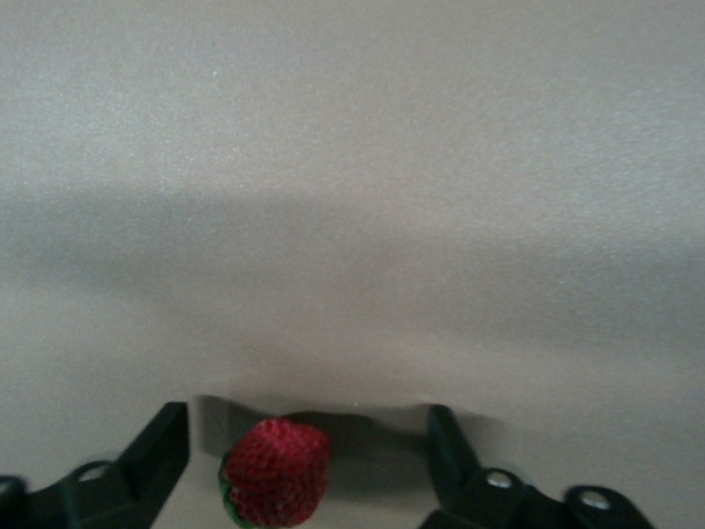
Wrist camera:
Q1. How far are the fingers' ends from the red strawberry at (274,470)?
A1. 42 mm.

